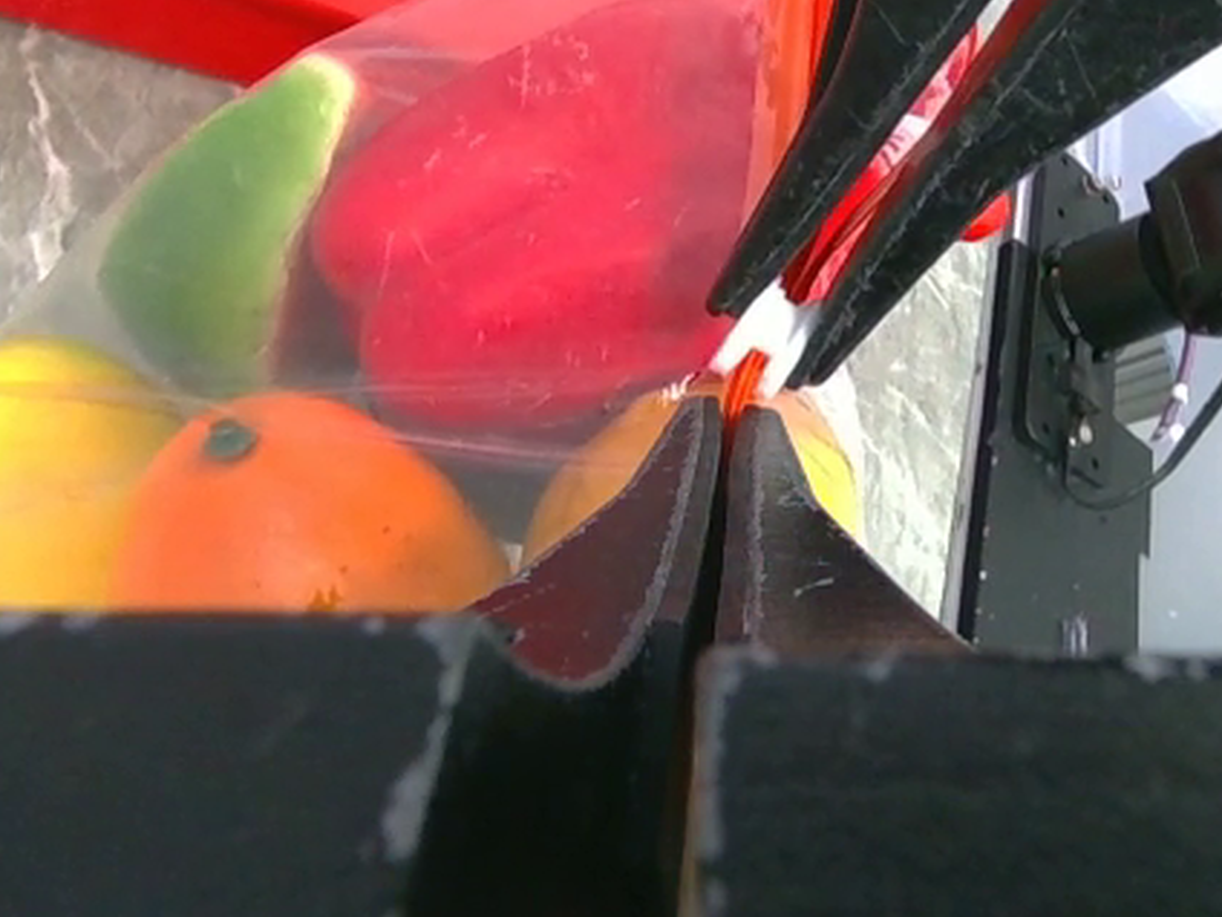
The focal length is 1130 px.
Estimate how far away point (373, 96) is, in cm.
18.3
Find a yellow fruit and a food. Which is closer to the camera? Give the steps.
Yellow fruit: pixel (41, 433), depth ≈ 17.7 cm
Food: pixel (283, 503), depth ≈ 15.6 cm
Comparison: 15.6 < 17.7
Closer to the camera: food
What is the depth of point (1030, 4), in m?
0.116
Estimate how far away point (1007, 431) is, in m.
0.542
